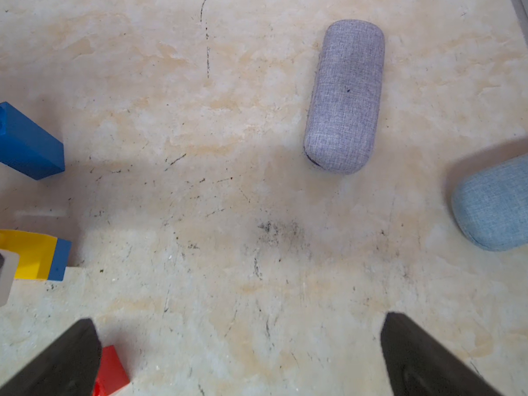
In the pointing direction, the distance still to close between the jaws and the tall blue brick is 181 mm.
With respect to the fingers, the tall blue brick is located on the left.
